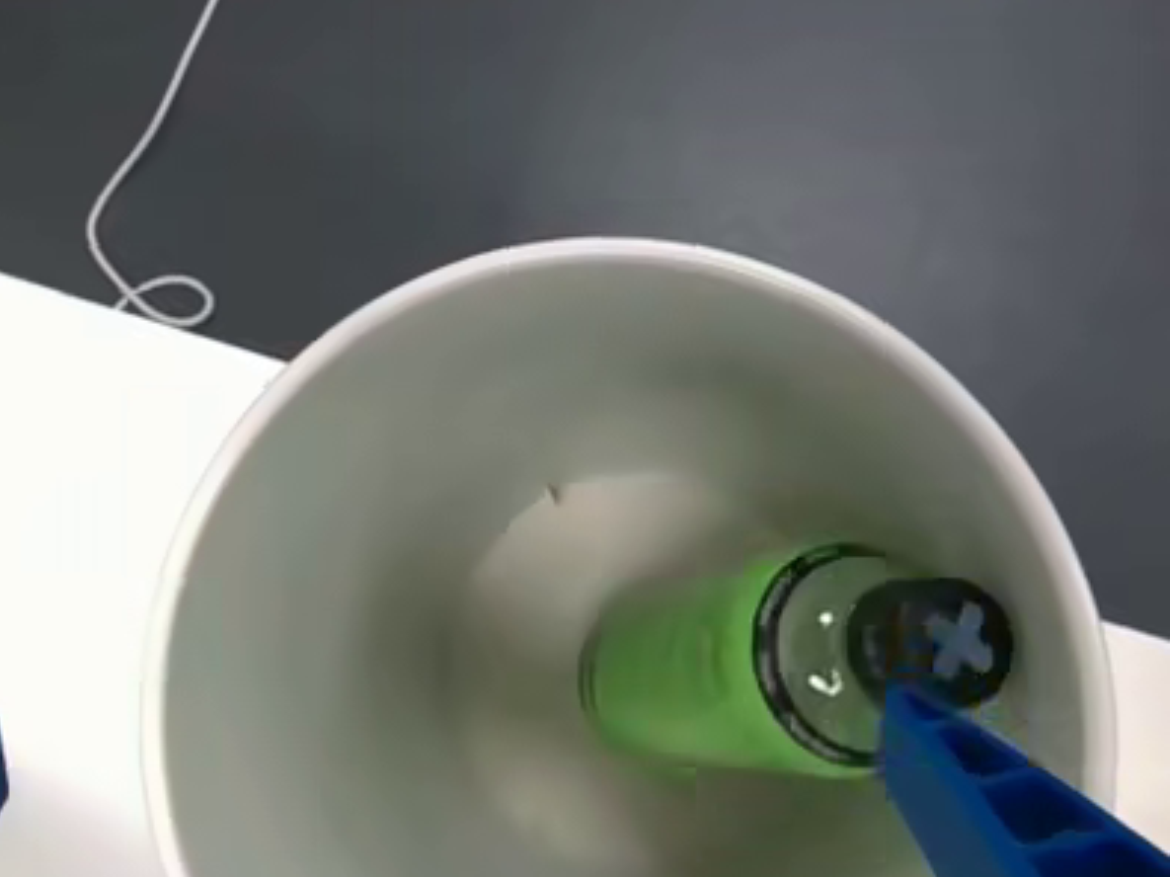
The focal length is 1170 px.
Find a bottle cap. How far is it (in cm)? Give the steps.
Position in the image: (949, 641)
Edges: (848, 642), (1011, 642)
Span in the image = 1011 - 848 = 163 px
True span ~ 3.5 cm
Depth = focal length * true span / span in the image = 1170 * 3.5 / 163 = 25.1 cm
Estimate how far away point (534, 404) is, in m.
0.37
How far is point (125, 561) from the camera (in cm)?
52.0
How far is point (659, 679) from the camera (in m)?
0.35
